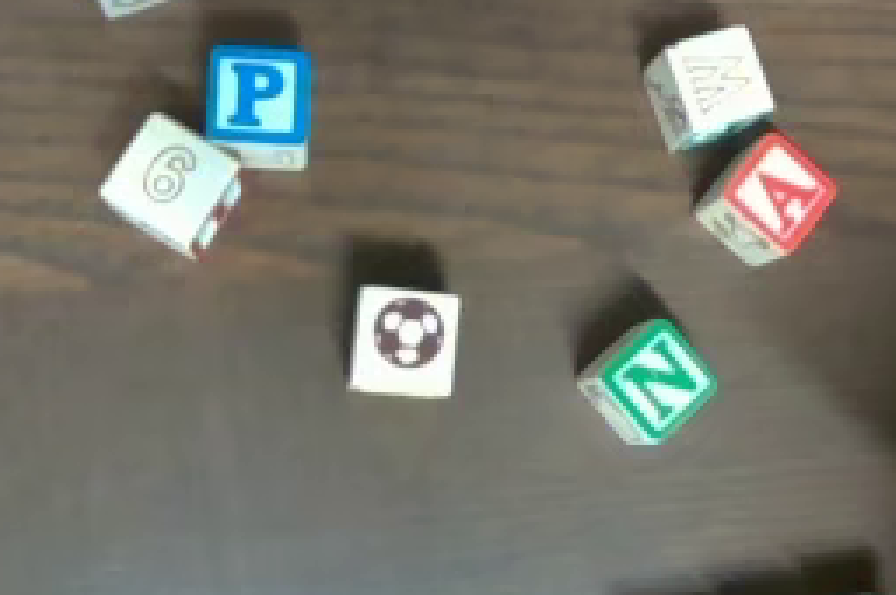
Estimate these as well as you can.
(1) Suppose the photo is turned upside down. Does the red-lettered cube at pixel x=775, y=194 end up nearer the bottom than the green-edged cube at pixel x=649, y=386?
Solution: Yes
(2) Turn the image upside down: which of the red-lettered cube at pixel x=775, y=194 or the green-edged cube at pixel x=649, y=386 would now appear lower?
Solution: The red-lettered cube
